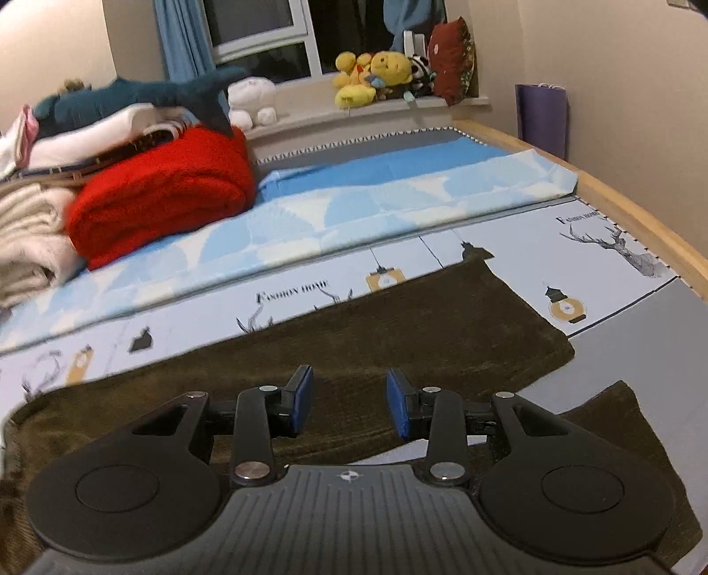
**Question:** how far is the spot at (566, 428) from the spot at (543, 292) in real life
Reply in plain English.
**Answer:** Close to 440 millimeters.

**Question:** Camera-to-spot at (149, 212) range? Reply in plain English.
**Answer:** The camera is 731 millimeters from the spot at (149, 212).

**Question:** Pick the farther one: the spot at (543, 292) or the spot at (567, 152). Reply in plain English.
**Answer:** The spot at (567, 152) is farther.

